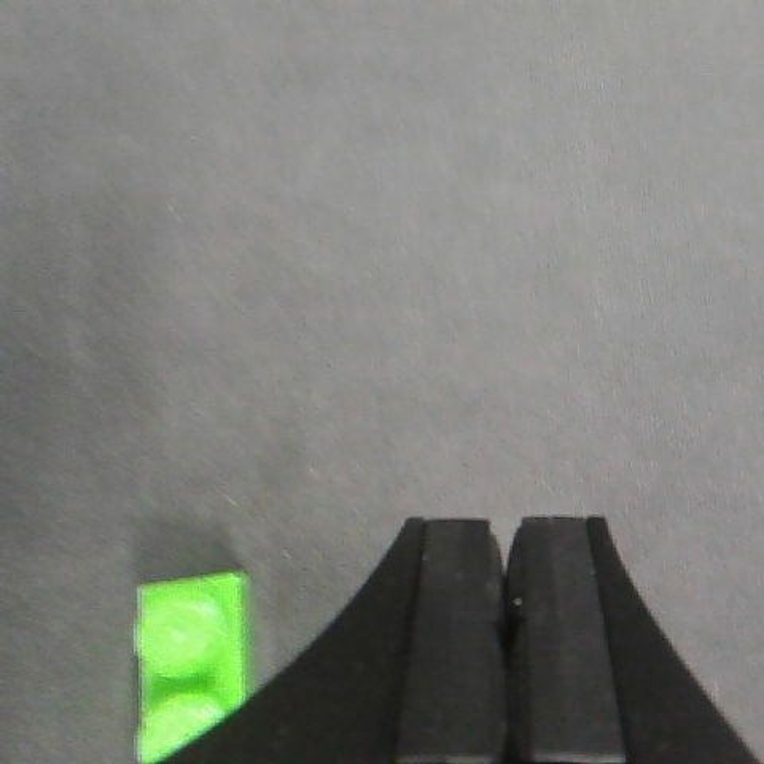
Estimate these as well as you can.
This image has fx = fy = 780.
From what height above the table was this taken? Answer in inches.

12.3 inches

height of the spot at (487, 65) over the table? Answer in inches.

0.0 inches

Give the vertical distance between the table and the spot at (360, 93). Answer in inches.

0.0 inches

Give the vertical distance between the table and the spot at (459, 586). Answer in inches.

8.7 inches

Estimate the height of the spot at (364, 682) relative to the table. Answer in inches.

9.2 inches

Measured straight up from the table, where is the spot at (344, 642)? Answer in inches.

9.0 inches

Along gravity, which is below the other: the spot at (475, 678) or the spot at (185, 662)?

the spot at (185, 662)

